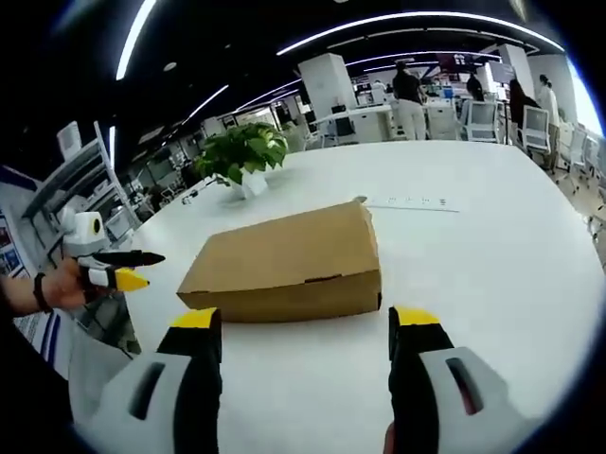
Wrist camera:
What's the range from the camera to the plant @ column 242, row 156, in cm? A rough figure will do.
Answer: 64
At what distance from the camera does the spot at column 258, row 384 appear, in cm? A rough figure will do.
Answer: 19
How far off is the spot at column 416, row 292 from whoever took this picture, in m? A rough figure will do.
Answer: 0.24
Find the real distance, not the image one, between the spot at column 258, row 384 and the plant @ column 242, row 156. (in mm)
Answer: 643
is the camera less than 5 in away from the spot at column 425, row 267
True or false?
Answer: false
